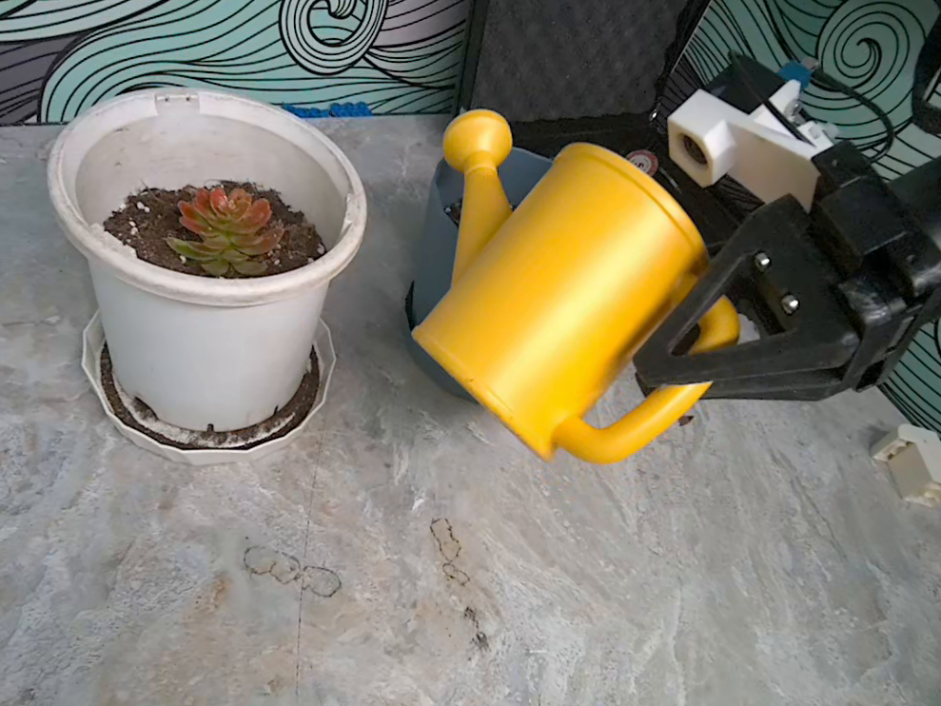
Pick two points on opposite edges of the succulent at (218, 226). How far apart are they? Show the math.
Real span ≈ 5.7 cm
Edge pixels: (179, 208), (269, 251)
Apparent span = √((269 - 179)² + (251 - 208)²) = 100 px
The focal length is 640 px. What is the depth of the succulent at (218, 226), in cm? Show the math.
Depth = focal length · real span / apparent span = 640 · 5.7 / 100 = 36.5 cm
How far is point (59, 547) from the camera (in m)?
0.358
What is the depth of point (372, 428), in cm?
45.9
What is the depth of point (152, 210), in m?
0.395
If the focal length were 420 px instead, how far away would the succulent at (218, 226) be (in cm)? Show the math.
Depth = focal length · real span / apparent span = 420 · 5.7 / 100 = 23.9 cm
